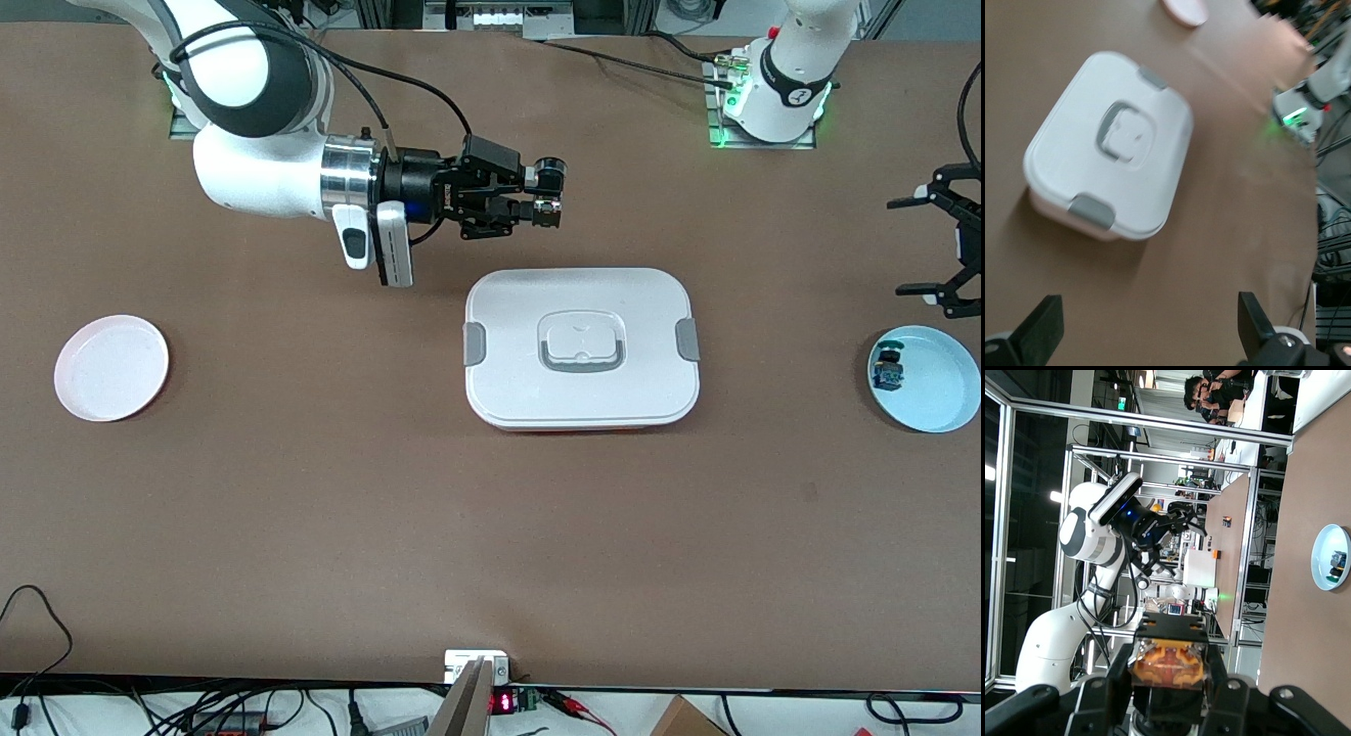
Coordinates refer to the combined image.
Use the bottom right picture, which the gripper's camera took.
Query: Is the orange switch at (1170, 663) or is the blue plate at (1325, 561) the farther one from the camera?
Result: The blue plate.
Query: Does the camera see the point at (995, 631) at a greater distance than the point at (1038, 650)? Return a boolean.
Result: True
Query: is the point at (1155, 707) closer than 210 mm to the camera
Return a boolean.
Result: True
Query: What's farther from the viewpoint: the point at (1349, 429) or the point at (1287, 556)?
Result: The point at (1287, 556).
